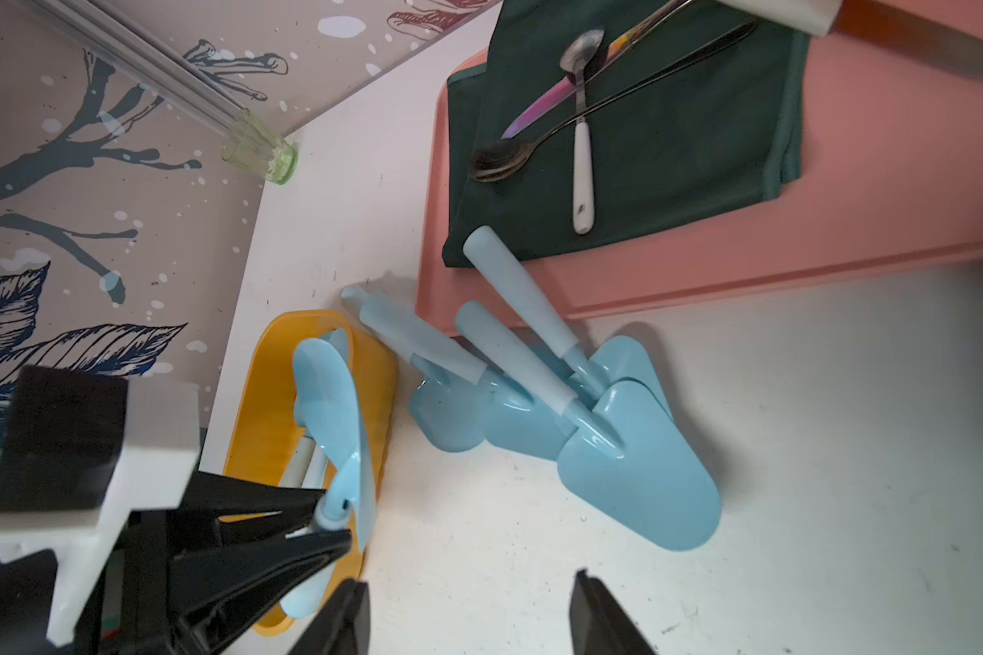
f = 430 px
Would nudging the camera leftward bring the yellow box located at (266, 434) closer to the middle of the view?
A. no
B. yes
B
Which side edge of the frame is the green cloth located at (697, 144) closest to: left or right?
A. right
B. left
A
To slide the yellow box located at (266, 434) toward the centre of the photo, which side of it should you push on, right or left?
A. right
B. left
B
